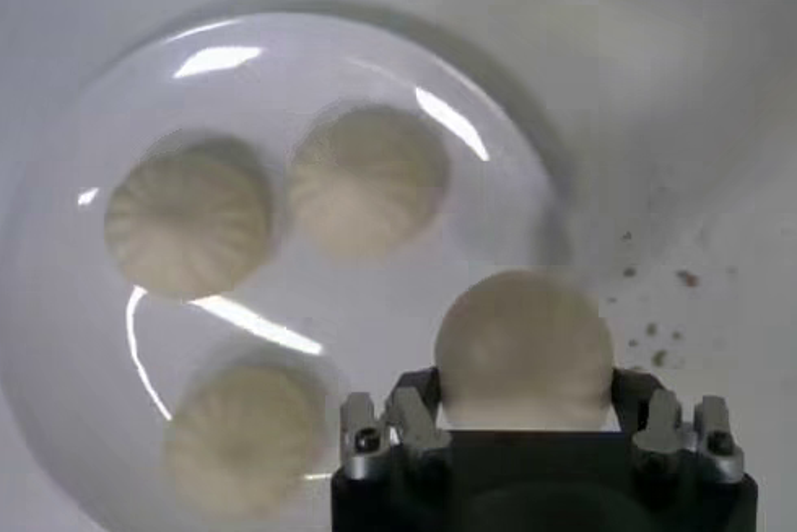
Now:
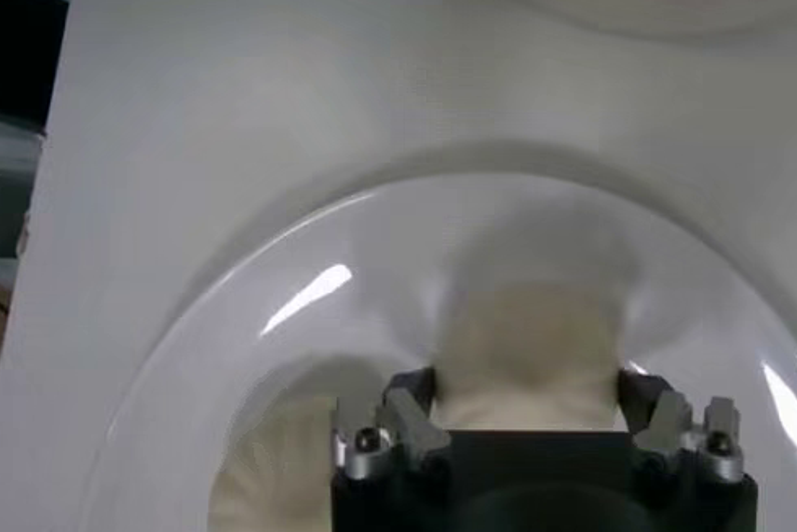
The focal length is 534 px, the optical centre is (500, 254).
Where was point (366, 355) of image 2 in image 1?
[240, 144]
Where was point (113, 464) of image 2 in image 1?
[33, 158]
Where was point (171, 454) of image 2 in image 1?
[79, 167]
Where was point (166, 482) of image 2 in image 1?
[71, 185]
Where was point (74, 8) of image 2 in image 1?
out of view
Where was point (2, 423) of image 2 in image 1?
out of view
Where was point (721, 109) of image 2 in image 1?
[547, 55]
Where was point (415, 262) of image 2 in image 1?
[291, 89]
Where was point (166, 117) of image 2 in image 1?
out of view
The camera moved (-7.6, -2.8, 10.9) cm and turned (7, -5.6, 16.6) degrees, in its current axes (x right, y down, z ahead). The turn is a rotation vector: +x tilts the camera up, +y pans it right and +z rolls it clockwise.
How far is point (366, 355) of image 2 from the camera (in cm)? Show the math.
Match in image 1: (240, 144)
Lens distortion: small
With the camera's turn undone = (240, 144) rotated by (-7, 5.6, -16.6) degrees = (293, 280)
Disparity in y = 280 - 355 = -75 px
Pixels from centre = 280 - 254 = 26 px
Depth = (focal length · move down - pixels from centre · move ahead) / disparity = (534 · (-2.8) - 26 · 10.9) / (-75) = (-1495.2 - 283.4) / (-75) = -1778.6 / (-75) = 23.7 cm
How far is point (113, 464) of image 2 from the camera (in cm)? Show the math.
Match in image 1: (33, 158)
Lens distortion: small
With the camera's turn undone = (33, 158) rotated by (-7, 5.6, -16.6) degrees = (119, 347)
Disparity in y = 347 - 464 = -117 px
Pixels from centre = 347 - 254 = 93 px
Depth = (focal length · move down - pixels from centre · move ahead) / disparity = (534 · (-2.8) - 93 · 10.9) / (-117) = (-1495.2 - 1013.7) / (-117) = -2508.9 / (-117) = 21.4 cm
